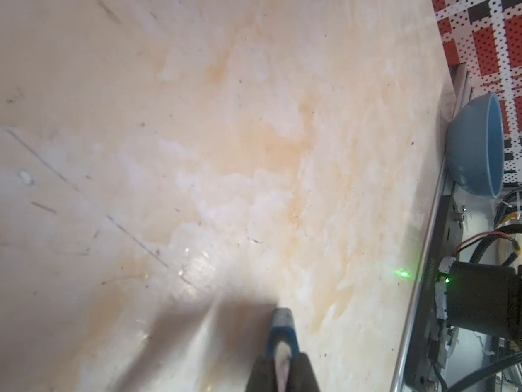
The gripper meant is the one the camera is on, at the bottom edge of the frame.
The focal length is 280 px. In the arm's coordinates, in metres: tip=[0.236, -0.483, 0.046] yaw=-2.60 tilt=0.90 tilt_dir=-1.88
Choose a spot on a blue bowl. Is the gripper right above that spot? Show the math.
Blue bowl: at (475, 139)
Where the gripper would land: (222, 345)
Error right in the picture ≈ 0.291 m
Error up in the picture ≈ 0.140 m
Picture right, in the arm's axes = (cos(yaw), sin(yaw)) = (cos(-2.60), sin(-2.60)) = (-0.857, -0.516)
Picture up, in the arm's axes = (-sin(yaw), cos(yaw)) = (0.516, -0.857)
Move = error right × picture right + error up × picture up = 0.291 × (-0.857, -0.516) + 0.140 × (0.516, -0.857) = (-0.177, -0.270) m
Goal = tip + move = (0.236, -0.483) + (-0.177, -0.270) = (0.059, -0.753) m
Distance to move = √((-0.177)² + (-0.270)²) = 0.323 m
Lined up (within 0.02 m)? 0.323 ≥ 0.02, so no
